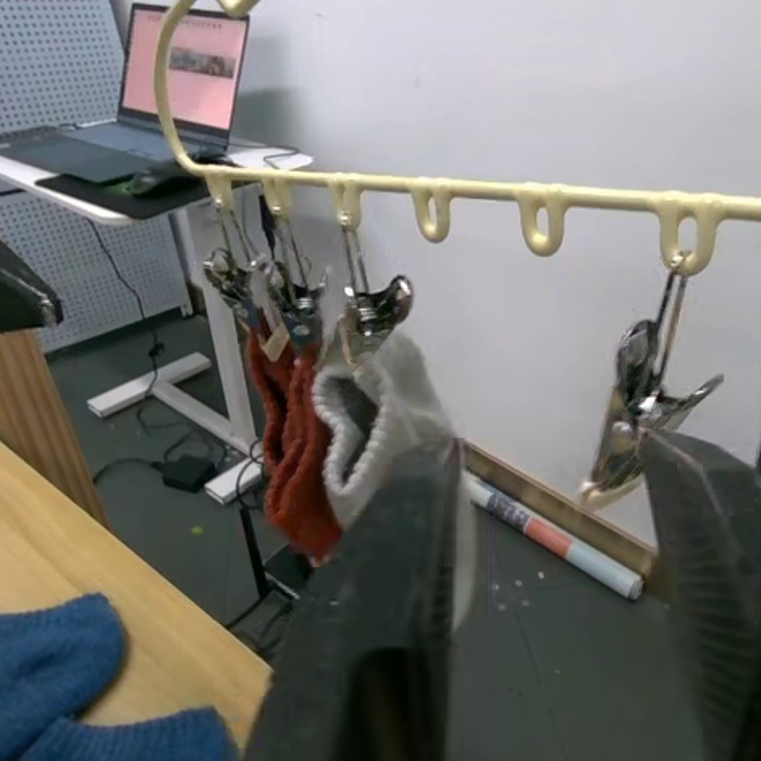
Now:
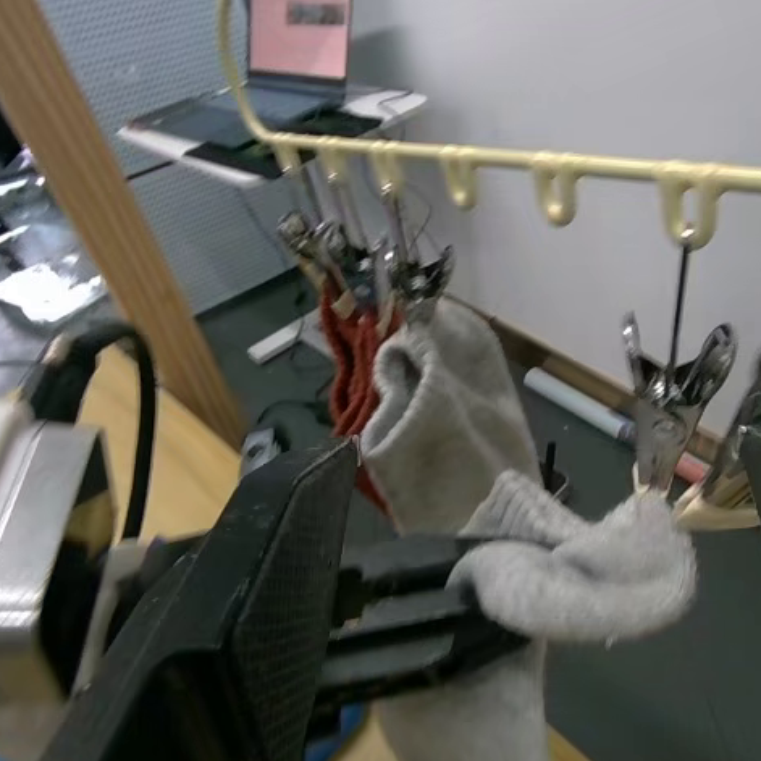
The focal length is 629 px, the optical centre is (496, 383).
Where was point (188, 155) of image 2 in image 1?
[40, 185]
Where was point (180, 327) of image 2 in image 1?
[27, 365]
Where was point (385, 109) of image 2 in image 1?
[271, 164]
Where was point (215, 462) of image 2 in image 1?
[53, 519]
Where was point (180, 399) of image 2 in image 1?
[12, 448]
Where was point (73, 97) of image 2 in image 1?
out of view
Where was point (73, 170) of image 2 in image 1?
out of view
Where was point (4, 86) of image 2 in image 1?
out of view
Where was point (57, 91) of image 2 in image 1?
out of view
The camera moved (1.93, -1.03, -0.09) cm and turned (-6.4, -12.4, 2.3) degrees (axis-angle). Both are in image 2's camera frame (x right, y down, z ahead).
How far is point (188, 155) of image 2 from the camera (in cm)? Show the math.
Same point in image 1: (40, 185)
Lens distortion: too large to triangulate
Depth ≈ 103.6 cm
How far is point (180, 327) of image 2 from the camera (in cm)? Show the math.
Same point in image 1: (27, 365)
Lens distortion: too large to triangulate
Depth ≈ 56.5 cm
